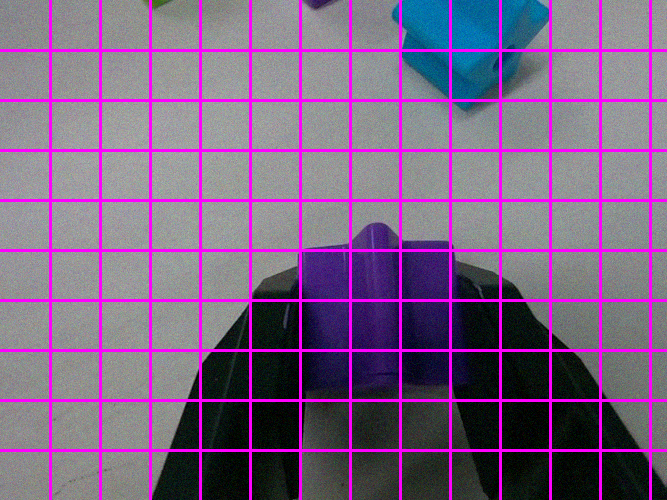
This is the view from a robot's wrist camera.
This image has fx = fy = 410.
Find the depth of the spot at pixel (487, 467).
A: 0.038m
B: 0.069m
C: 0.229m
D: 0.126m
B
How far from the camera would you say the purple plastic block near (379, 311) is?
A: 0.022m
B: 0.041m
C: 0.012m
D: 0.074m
D
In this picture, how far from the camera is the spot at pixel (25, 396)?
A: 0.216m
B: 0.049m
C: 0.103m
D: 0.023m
C
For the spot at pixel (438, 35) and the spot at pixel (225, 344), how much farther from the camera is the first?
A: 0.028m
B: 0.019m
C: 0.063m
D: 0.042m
D
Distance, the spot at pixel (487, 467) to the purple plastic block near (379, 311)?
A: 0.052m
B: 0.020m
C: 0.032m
C
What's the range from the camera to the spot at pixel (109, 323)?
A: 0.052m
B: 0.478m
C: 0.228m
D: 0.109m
D
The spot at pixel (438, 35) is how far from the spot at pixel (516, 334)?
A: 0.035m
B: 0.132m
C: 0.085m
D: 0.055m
C
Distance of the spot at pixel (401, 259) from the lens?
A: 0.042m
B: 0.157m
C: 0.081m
C
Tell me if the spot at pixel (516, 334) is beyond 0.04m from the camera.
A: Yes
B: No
A
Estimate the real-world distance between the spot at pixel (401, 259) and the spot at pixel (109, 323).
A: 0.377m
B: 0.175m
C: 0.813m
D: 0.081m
D
